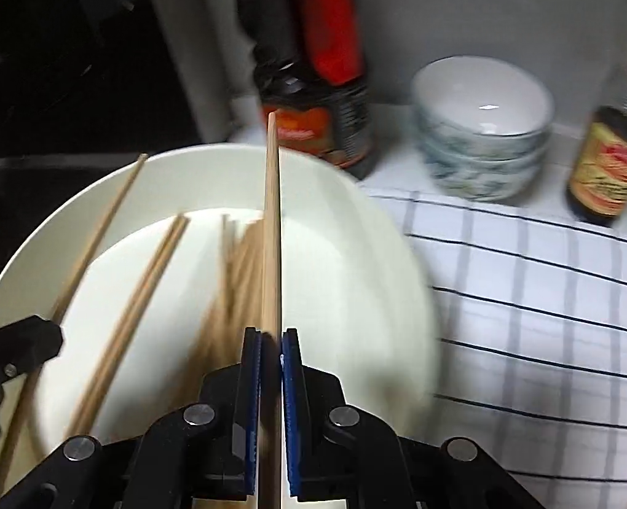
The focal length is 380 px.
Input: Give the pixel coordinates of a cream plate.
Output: (359, 230)
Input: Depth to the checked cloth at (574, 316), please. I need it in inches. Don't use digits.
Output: Nine inches.
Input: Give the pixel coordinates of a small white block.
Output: Not in frame.
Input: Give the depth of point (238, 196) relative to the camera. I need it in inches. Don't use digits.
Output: Eleven inches.
